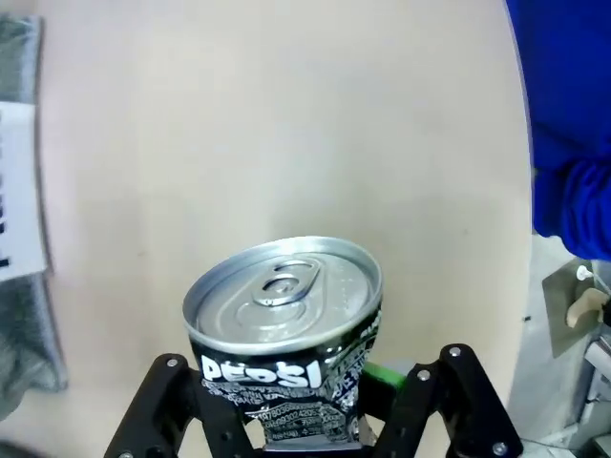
[INFO] depth reading for the spot at pixel (x=117, y=46): 16.3 cm
[INFO] d(the can @ (x=284, y=335), the spot at pixel (x=221, y=277)): 3.6 cm
[INFO] the spot at pixel (x=90, y=355) depth estimate: 18.7 cm
[INFO] closer one (the can @ (x=284, y=335), the spot at pixel (x=438, y=76)): the can @ (x=284, y=335)
[INFO] nearer the camera, the spot at pixel (x=221, y=277) or the spot at pixel (x=465, y=23): the spot at pixel (x=221, y=277)
[INFO] the spot at pixel (x=553, y=385) depth (from camera): 111.1 cm
[INFO] estimated 3D distance, the spot at pixel (x=117, y=46) to the spot at pixel (x=465, y=23): 20.7 cm
[INFO] the spot at pixel (x=250, y=202) distance from viewpoint: 17.5 cm
